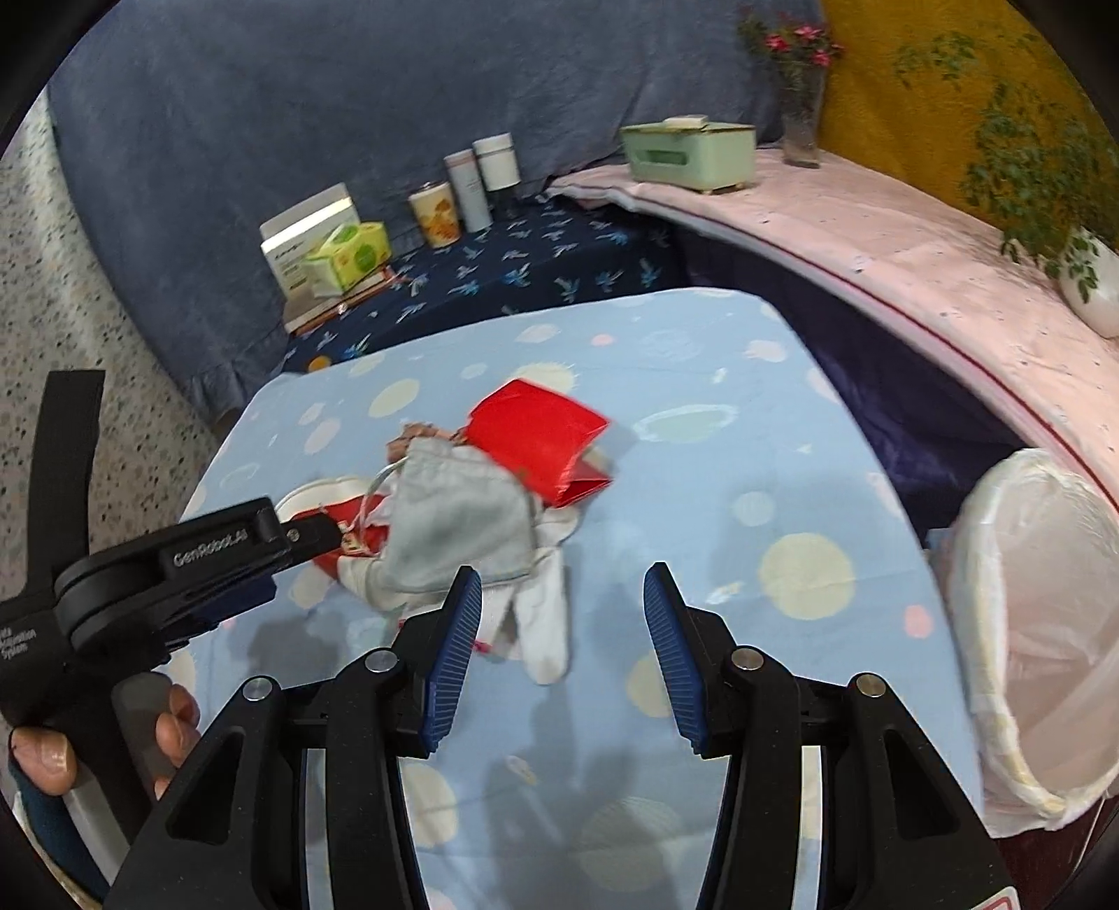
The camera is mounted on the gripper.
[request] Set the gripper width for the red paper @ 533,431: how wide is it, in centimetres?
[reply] Approx. 5.5 cm
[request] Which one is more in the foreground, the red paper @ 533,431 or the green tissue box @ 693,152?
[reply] The red paper
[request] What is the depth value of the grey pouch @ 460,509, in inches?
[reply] Approx. 8.6 in
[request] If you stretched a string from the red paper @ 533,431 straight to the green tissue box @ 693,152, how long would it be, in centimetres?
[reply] Approx. 53.6 cm
